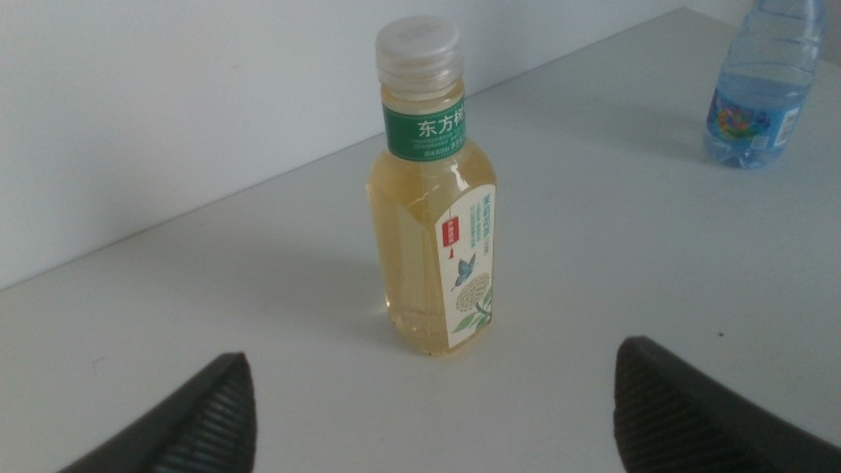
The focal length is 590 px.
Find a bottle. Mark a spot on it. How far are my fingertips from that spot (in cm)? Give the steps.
Where the fingertips would meet: at (446, 382), depth ≈ 11.9 cm
Bottle: at (434, 178), depth ≈ 29.1 cm
Forward = object depth − fingertip depth = 29.1 − 11.9 = 17.2 cm
Right of the fingertips ≈ 0.0 cm
Down from the fingertips ≈ -5.9 cm
Distance = √(forward² + right² + down²) = √(17.2² + 0.0² + (-5.9)²) = 18.2 cm
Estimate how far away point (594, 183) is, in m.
0.510
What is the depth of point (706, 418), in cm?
8.6
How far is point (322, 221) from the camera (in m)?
0.503
